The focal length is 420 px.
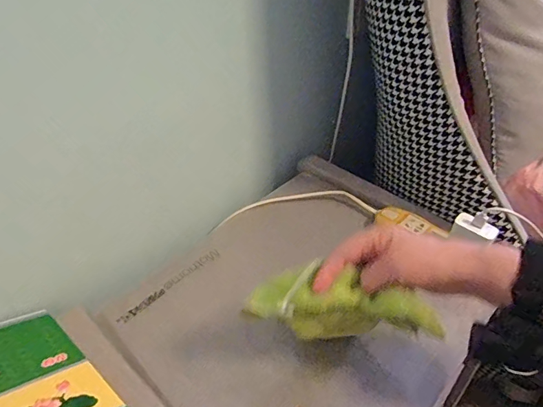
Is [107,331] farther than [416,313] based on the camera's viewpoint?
Yes

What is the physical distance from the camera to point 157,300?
0.548 metres

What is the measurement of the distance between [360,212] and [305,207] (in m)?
0.087

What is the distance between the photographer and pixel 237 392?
1.503 feet

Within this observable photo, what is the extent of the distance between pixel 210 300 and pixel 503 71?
1.642ft

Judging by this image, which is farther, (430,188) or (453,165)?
(430,188)

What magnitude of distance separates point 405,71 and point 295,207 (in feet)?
0.852

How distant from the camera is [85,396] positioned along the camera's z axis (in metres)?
0.429

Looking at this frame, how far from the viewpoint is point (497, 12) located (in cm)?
52.8

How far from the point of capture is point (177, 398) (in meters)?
0.449

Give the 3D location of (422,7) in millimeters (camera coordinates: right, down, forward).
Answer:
(170, -221, 467)

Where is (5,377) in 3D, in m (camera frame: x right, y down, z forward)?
(-0.261, 0.172, 0.431)

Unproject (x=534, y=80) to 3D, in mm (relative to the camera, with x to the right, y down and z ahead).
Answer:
(360, -168, 560)

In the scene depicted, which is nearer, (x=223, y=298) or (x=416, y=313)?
(x=416, y=313)

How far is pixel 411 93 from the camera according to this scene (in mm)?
540

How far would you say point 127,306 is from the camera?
1.814 feet

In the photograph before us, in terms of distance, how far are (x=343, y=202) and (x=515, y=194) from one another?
0.280 metres

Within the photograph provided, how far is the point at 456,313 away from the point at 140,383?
36.7 centimetres

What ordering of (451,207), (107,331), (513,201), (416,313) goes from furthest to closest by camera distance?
(513,201)
(451,207)
(107,331)
(416,313)

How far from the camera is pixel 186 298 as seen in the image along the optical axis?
555 millimetres

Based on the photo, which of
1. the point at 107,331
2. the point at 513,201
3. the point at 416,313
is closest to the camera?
the point at 416,313

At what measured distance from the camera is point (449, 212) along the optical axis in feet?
1.984
